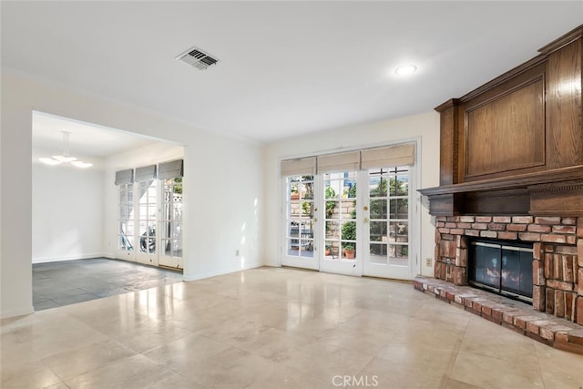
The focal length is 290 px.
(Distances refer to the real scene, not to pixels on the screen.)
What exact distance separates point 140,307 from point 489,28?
4.39 m

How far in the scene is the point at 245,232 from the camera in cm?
567

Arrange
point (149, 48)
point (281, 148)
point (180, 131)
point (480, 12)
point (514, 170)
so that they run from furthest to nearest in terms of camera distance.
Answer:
point (281, 148) > point (180, 131) > point (514, 170) > point (149, 48) > point (480, 12)

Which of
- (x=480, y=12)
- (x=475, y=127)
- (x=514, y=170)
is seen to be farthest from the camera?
(x=475, y=127)

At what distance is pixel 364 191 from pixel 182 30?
11.7 ft

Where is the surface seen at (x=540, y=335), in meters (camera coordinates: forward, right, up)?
(2.42, 2.07, -1.17)

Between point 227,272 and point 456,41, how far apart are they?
15.2 feet

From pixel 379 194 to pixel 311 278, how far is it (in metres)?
1.79

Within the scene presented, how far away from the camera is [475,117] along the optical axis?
3658mm

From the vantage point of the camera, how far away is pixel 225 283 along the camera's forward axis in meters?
4.46

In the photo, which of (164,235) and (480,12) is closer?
(480,12)

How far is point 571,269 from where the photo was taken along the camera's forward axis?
2570mm

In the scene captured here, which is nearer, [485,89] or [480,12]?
[480,12]

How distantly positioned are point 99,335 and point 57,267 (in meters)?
4.52

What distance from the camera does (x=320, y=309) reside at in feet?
10.8

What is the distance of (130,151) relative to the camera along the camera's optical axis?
6891 mm

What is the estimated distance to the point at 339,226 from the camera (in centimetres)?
518

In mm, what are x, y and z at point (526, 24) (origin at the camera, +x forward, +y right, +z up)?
(2262, 1826, 1326)

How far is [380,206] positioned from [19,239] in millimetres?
4652

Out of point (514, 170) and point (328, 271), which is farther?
point (328, 271)

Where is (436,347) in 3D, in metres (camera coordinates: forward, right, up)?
(2.34, 1.17, -1.23)

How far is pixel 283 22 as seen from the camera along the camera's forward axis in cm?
223

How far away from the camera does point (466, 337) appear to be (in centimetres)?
253
